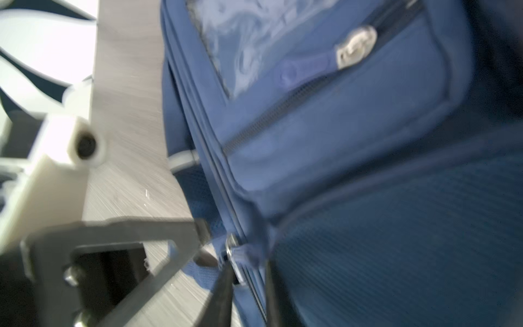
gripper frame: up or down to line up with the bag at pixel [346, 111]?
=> up
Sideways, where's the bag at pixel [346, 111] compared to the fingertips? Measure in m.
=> 0.039 right
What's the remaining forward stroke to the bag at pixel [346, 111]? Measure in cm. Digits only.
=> 1.7
